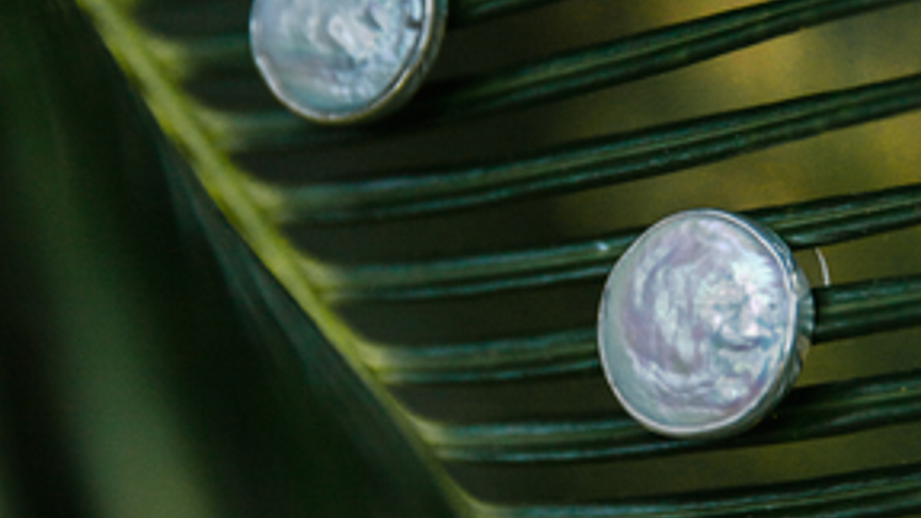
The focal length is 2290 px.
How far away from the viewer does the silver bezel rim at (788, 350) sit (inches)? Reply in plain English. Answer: From where the picture was taken, the silver bezel rim at (788, 350) is about 5.0 in away.
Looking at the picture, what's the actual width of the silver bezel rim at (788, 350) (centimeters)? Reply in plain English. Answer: In reality, the silver bezel rim at (788, 350) is 1.2 cm wide.
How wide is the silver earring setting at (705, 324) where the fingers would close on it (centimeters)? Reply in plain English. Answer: The width across the silver earring setting at (705, 324) works out to 1.3 cm.
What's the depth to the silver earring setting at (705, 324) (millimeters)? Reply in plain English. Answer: Looking through the camera, the silver earring setting at (705, 324) is about 127 mm away.
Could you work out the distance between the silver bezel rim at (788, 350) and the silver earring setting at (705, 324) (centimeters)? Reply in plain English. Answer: Measured in 3D, the distance from the silver bezel rim at (788, 350) to the silver earring setting at (705, 324) is 0.5 cm.
